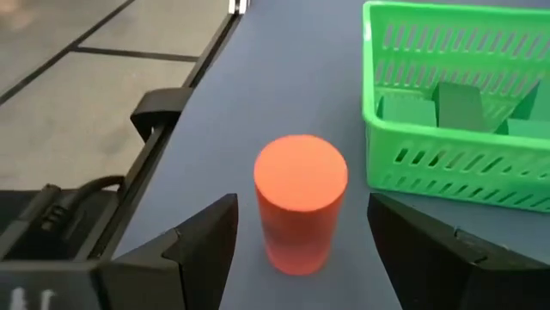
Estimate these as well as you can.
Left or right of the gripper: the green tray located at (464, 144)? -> right
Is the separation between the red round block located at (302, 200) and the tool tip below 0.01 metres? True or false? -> false
